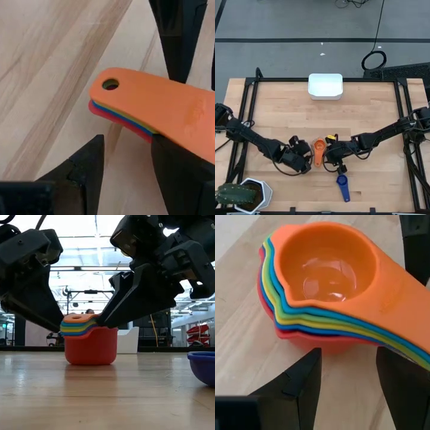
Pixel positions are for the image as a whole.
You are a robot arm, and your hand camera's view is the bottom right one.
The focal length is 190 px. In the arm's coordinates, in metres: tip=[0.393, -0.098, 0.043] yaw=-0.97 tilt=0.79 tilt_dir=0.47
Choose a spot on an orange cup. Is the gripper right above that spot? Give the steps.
Orange cup: at (331, 266)
Where the gripper would land: (337, 373)
Offset right in the picture ≈ -0.012 m
Offset up in the picture ≈ 0.057 m
Picture right, in the arm's axes = (cos(yaw), sin(yaw)) = (cos(-0.97), sin(-0.97)) = (0.565, -0.825)
Picture up, in the arm's axes = (-sin(yaw), cos(yaw)) = (0.825, 0.565)
Move = offset right * picture right + offset up * picture up = -0.012 * (0.565, -0.825) + 0.057 * (0.825, 0.565) = (0.040, 0.042) m
New position = tip + move = (0.393, -0.098) + (0.040, 0.042) = (0.433, -0.056) m
Length of the move = sqrt(0.040^2 + 0.042^2) = 0.058 m
Lined up (within 0.02 m)? 0.058 >= 0.02, so no
